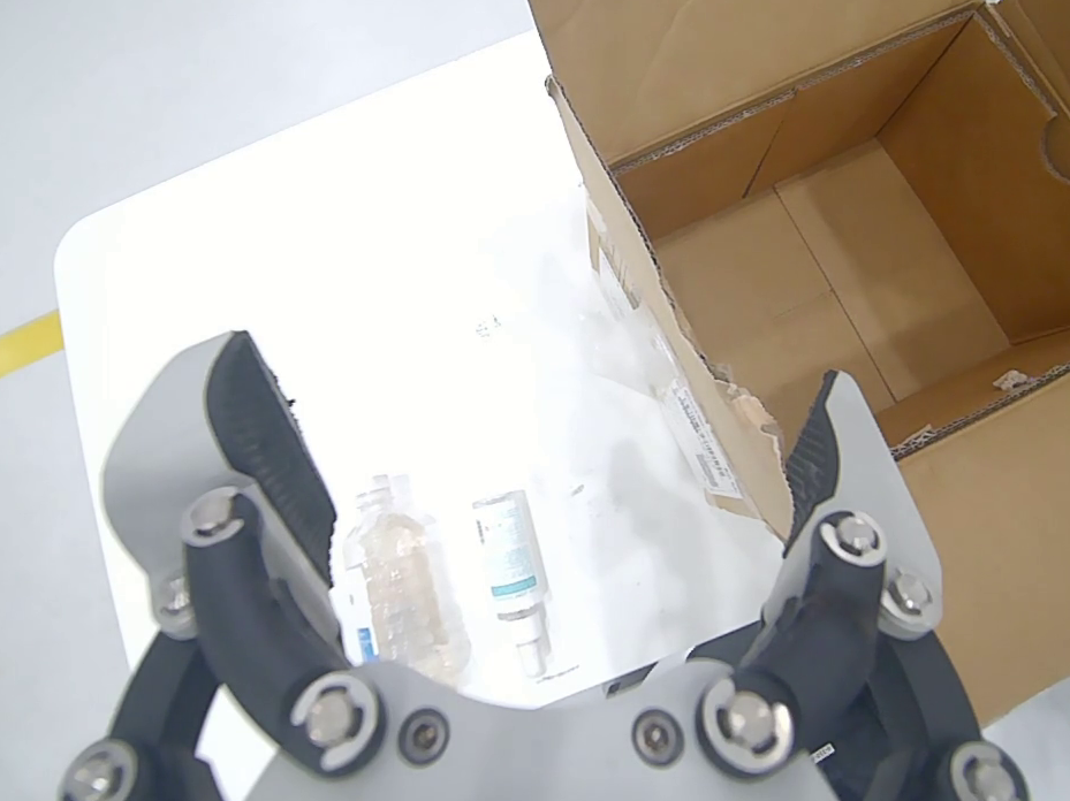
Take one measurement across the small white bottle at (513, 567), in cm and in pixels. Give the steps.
True size ≈ 14.5 cm
Edges: (498, 495), (538, 678)
Size in the image = √((538 - 498)² + (678 - 495)²) = 187 px
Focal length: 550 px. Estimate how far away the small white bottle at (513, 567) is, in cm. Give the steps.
Distance from the camera = focal length · true size / size in the image = 550 · 14.5 / 187 = 42.6 cm
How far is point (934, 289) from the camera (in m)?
0.471
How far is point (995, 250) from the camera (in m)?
0.440
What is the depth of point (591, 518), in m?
0.469
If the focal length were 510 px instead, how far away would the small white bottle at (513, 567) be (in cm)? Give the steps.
Distance from the camera = focal length · true size / size in the image = 510 · 14.5 / 187 = 39.5 cm
